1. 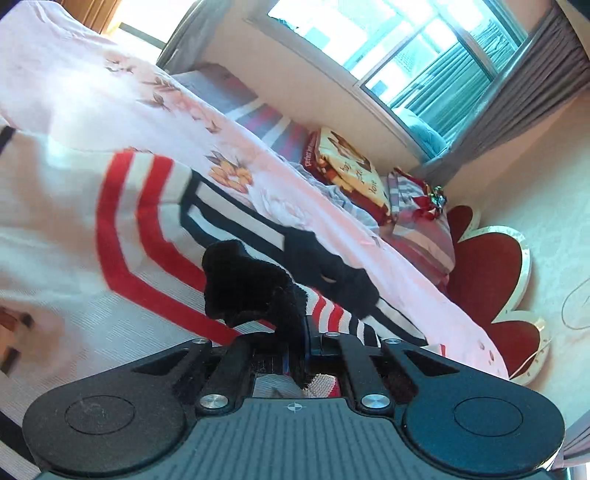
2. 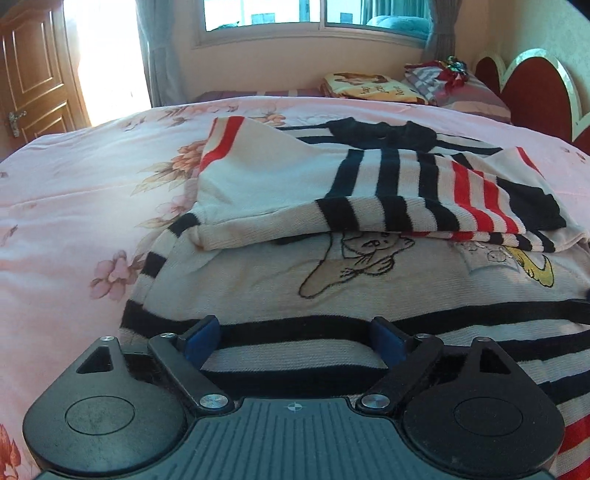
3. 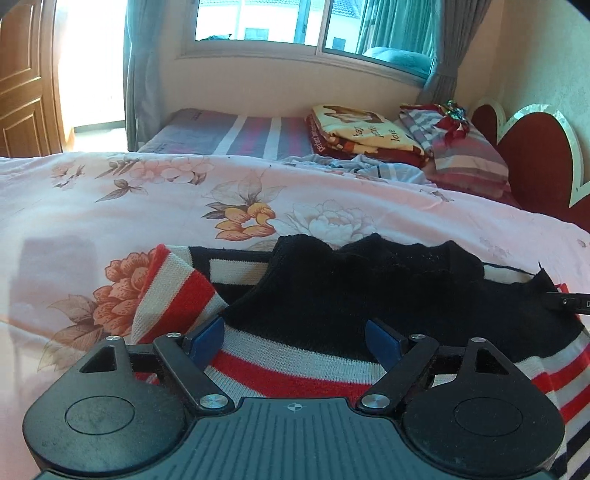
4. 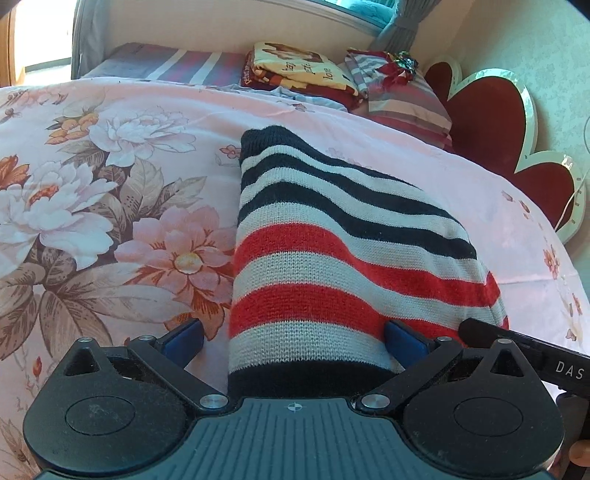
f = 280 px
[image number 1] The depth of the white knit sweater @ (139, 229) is 185 mm.
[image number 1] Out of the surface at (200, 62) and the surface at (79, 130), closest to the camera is the surface at (79, 130).
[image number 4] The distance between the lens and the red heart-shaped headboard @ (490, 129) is 1001 mm.
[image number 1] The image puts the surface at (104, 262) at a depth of 153 mm.
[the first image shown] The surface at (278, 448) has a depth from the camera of 46 mm.
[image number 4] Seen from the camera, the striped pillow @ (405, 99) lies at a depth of 975 mm.
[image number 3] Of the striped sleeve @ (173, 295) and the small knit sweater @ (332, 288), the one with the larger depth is the small knit sweater.
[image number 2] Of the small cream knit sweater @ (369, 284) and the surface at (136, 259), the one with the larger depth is the surface at (136, 259).
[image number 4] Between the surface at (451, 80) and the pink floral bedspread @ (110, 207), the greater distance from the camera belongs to the surface at (451, 80).
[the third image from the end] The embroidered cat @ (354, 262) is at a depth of 177 mm.
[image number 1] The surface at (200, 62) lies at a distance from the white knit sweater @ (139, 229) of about 1802 mm.
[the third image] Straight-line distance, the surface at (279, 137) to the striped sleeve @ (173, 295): 1235 mm.
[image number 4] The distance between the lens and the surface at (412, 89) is 977 mm.
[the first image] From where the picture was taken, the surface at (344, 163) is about 1247 mm away.
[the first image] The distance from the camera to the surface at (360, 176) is 1280 mm.
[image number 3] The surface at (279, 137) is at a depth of 1231 mm.
